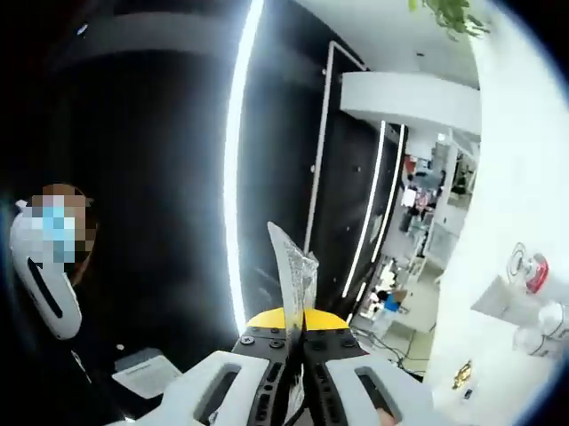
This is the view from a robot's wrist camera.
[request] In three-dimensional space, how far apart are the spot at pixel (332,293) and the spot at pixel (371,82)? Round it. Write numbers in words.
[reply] Seventeen feet.
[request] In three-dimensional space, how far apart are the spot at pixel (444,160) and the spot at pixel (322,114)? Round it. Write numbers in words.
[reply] Eight feet.
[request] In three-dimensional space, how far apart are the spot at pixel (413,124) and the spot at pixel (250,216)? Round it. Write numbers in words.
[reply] Ten feet.
